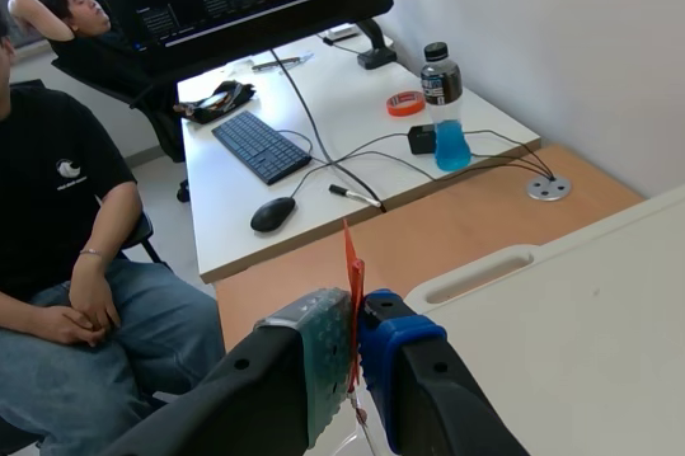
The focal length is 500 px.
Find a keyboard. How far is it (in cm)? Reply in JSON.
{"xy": [264, 151], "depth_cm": 114.2}
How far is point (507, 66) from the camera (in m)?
1.013
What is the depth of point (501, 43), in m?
0.999
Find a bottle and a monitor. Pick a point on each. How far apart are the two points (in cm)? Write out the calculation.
Bottle: at (442, 85), depth ≈ 83.4 cm
Monitor: at (183, 37), depth ≈ 110.3 cm
Offset across the image ≈ 60.5 cm
Depth offset = 110.3 - 83.4 = 26.9 cm
Straight-line distance = √(offset across the image² + depth offset²) = √(60.5² + 26.9²) = 66.2 cm
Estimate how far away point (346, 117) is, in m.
1.211
